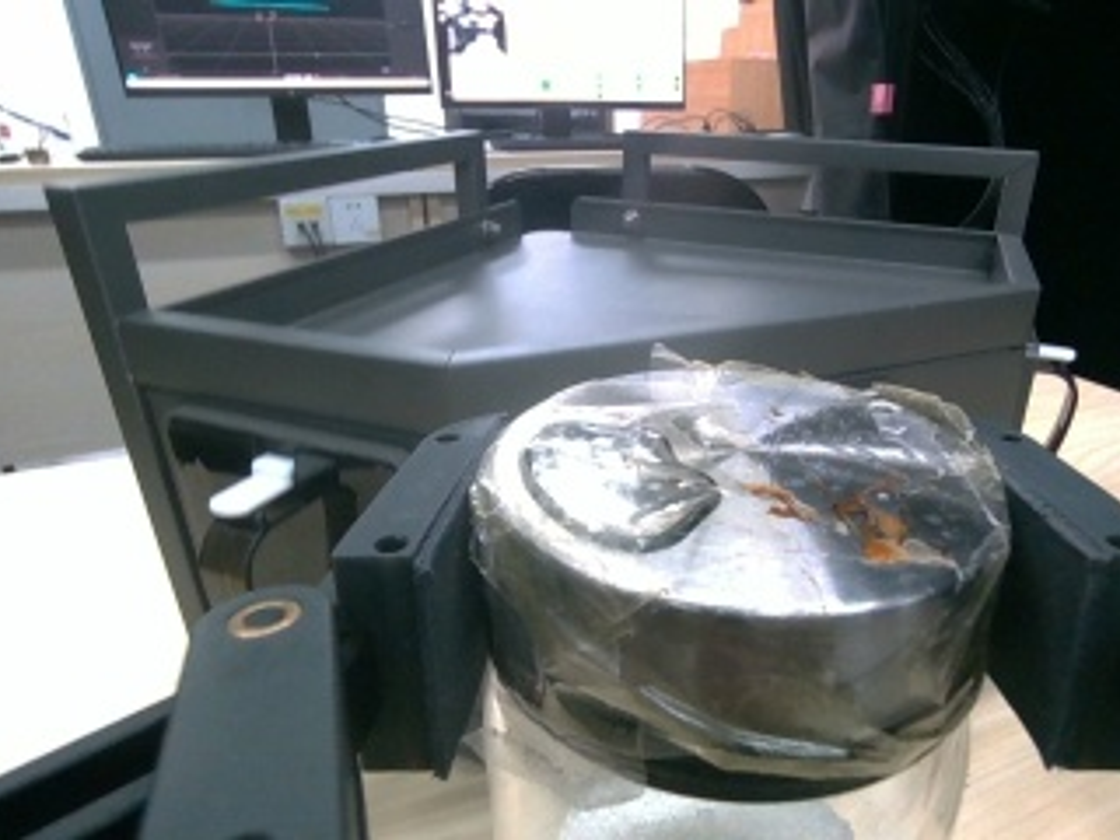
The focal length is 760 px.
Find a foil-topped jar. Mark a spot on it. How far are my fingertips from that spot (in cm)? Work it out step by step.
Where the fingertips would meet: pixel (708, 471), depth ~ 11.4 cm
Foil-topped jar: pixel (743, 523), depth ~ 7.6 cm
Forward = object depth - fingertip depth = 7.6 - 11.4 = -3.8 cm
Right of the fingertips ~ 0.0 cm
Down from the fingertips ~ 0.3 cm
Total distance = sqrt(forward**2 + right**2 + down**2) = sqrt((-3.8)**2 + 0.0**2 + 0.3**2) = 3.8 cm
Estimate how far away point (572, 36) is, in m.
1.783
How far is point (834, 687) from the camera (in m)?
0.069
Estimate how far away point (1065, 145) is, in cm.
144.3
